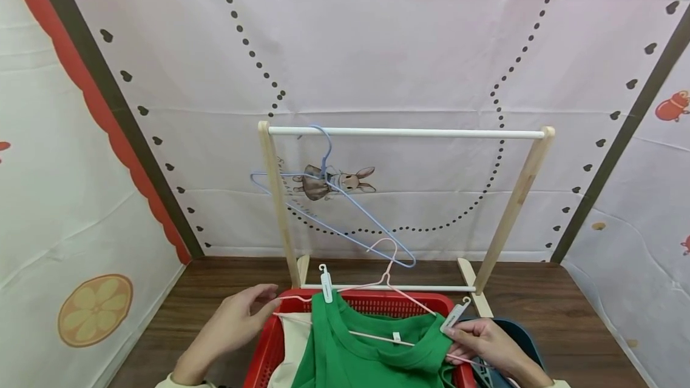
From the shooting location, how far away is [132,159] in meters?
0.621

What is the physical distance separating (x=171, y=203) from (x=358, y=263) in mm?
466

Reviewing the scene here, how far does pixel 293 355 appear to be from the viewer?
0.505m

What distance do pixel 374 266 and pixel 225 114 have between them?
52.2 centimetres

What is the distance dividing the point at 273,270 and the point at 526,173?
0.663 m

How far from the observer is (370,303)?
57.5 cm

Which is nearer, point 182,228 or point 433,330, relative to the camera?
point 433,330

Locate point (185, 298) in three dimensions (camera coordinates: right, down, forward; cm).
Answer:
(-36.0, 26.5, 70.8)

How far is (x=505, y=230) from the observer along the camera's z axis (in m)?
0.536

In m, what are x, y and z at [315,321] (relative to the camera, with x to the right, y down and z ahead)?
(-0.049, 0.242, 0.504)

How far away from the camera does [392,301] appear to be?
1.878ft

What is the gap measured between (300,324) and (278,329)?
0.128 feet

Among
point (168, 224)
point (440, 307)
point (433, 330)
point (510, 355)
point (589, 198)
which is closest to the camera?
point (510, 355)

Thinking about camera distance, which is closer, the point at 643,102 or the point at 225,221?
the point at 643,102

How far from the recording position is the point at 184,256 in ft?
2.580

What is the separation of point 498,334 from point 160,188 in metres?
0.729

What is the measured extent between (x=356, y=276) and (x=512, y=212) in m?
0.459

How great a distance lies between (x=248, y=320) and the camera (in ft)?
1.388

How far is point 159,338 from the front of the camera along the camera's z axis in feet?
2.050

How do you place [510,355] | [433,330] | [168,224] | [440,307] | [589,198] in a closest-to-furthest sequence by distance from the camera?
1. [510,355]
2. [433,330]
3. [440,307]
4. [589,198]
5. [168,224]

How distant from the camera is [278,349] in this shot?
52.3 centimetres

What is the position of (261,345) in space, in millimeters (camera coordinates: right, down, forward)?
(-138, 285, 510)

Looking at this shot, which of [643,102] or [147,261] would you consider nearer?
[643,102]
